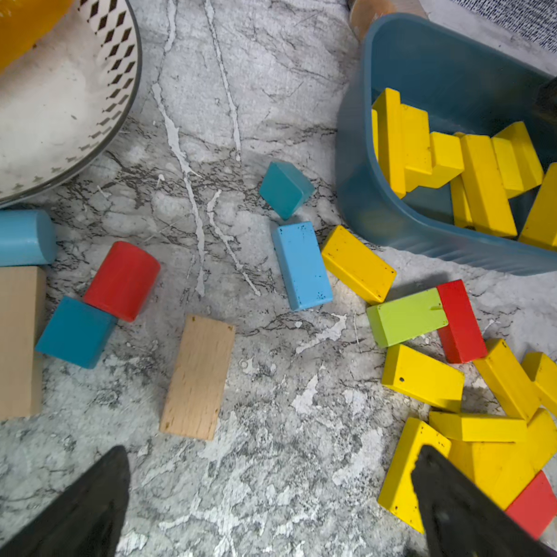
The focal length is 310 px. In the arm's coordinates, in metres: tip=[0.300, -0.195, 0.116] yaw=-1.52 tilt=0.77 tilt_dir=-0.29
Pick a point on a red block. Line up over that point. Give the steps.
Red block: pixel (460, 320)
Going straight down, the gripper lands at: (222, 421)
Error right in the image ~ 0.187 m
Error up in the image ~ 0.060 m
Image right, in the arm's axes = (cos(yaw), sin(yaw)) = (cos(-1.52), sin(-1.52)) = (0.051, -0.999)
Image up, in the arm's axes = (-sin(yaw), cos(yaw)) = (0.999, 0.051)
Move = error right * image right + error up * image up = 0.187 * (0.051, -0.999) + 0.060 * (0.999, 0.051) = (0.069, -0.184) m
New position = tip + move = (0.300, -0.195) + (0.069, -0.184) = (0.369, -0.379) m
Distance to move = sqrt(0.069**2 + (-0.184)**2) = 0.197 m
Lined up before moving (within 0.02 m)? 0.197 >= 0.02, so no
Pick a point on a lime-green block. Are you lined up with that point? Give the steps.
Lime-green block: pixel (407, 316)
Going straight down, the gripper lands at: (222, 421)
Error right in the image ~ 0.137 m
Error up in the image ~ 0.061 m
Image right, in the arm's axes = (cos(yaw), sin(yaw)) = (cos(-1.52), sin(-1.52)) = (0.051, -0.999)
Image up, in the arm's axes = (-sin(yaw), cos(yaw)) = (0.999, 0.051)
Move = error right * image right + error up * image up = 0.137 * (0.051, -0.999) + 0.061 * (0.999, 0.051) = (0.068, -0.134) m
New position = tip + move = (0.300, -0.195) + (0.068, -0.134) = (0.368, -0.329) m
Distance to move = sqrt(0.068**2 + (-0.134)**2) = 0.150 m
Lined up (within 0.02 m)? 0.150 >= 0.02, so no
